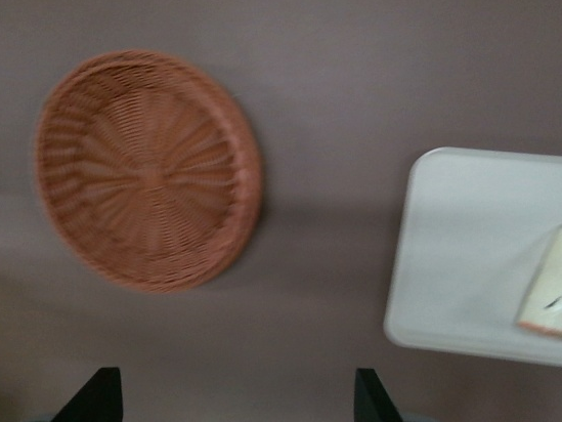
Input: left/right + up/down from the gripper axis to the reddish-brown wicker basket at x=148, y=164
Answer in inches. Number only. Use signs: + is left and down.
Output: 5.8, -3.9
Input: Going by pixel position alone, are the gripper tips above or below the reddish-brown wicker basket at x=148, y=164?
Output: below
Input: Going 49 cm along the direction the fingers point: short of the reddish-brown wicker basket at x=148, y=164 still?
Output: no
